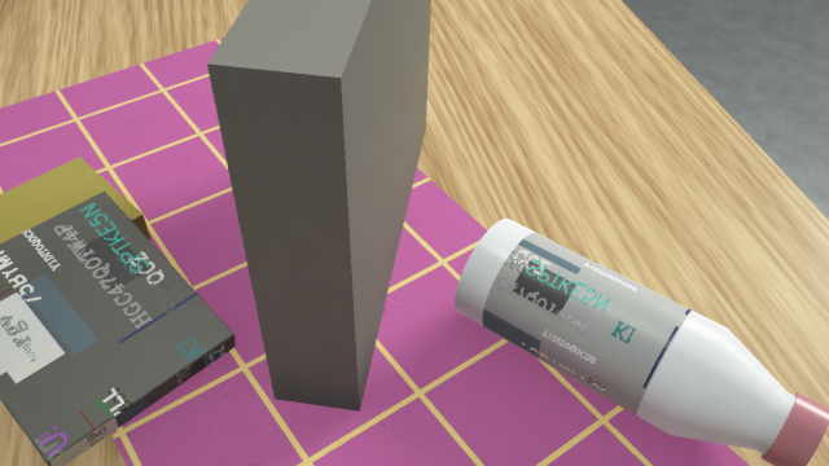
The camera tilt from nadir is 45°.
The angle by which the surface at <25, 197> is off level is 0°.
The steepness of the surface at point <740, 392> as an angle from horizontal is 35°.
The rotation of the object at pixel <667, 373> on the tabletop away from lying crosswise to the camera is 37°.
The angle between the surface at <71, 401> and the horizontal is 11°.
